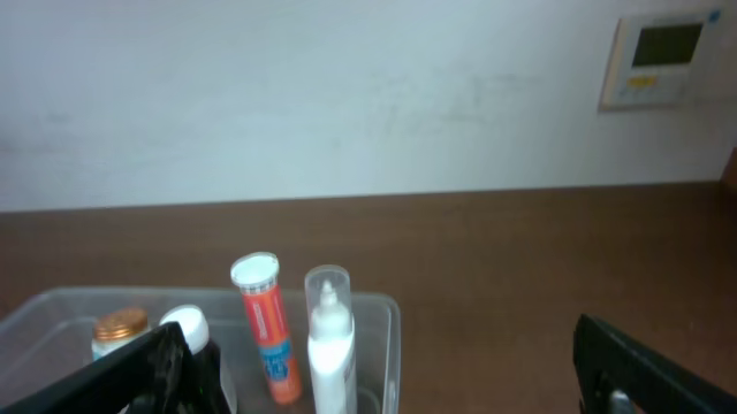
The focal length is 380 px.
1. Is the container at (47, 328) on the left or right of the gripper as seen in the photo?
Left
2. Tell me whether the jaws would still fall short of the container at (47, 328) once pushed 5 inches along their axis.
Yes
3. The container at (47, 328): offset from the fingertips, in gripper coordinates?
11.0 inches left, then 6.4 inches down, then 7.0 inches forward
